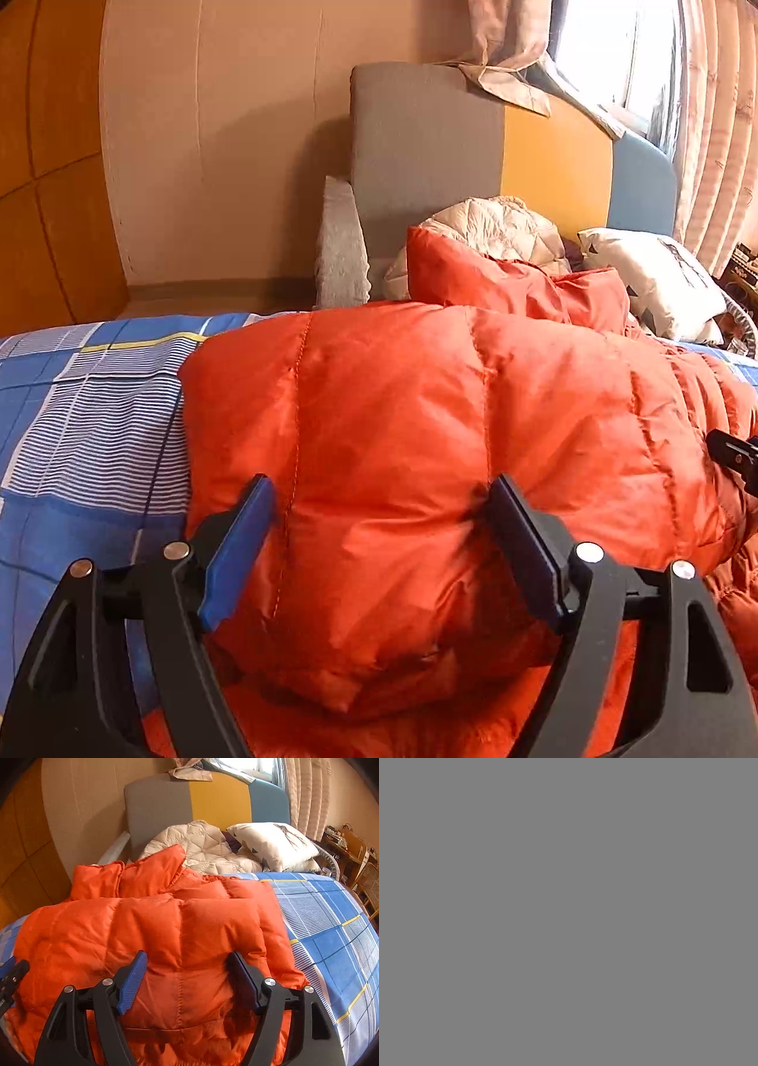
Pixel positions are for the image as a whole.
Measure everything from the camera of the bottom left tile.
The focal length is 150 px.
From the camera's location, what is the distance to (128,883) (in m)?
0.209

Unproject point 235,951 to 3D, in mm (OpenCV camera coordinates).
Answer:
(35, 27, 108)

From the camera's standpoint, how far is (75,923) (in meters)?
0.134

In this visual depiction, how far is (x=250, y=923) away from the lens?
0.397 ft

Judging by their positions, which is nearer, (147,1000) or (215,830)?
(147,1000)

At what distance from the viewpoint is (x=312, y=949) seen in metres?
0.172

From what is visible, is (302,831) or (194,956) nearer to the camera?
(194,956)

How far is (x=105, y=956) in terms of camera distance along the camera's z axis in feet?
0.408

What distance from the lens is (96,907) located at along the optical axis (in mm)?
151

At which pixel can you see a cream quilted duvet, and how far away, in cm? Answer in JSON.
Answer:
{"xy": [201, 846], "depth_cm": 63.3}

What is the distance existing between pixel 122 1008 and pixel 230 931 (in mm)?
98

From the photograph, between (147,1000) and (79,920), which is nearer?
(147,1000)

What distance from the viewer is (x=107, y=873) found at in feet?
0.706

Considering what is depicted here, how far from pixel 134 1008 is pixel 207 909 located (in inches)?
4.24

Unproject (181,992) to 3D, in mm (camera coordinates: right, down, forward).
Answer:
(-7, 60, 105)

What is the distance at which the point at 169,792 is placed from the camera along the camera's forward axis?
586mm

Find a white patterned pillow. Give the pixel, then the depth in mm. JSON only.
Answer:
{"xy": [272, 842], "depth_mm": 478}

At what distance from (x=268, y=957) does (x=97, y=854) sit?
4.567ft

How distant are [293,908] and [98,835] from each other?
134.2 cm
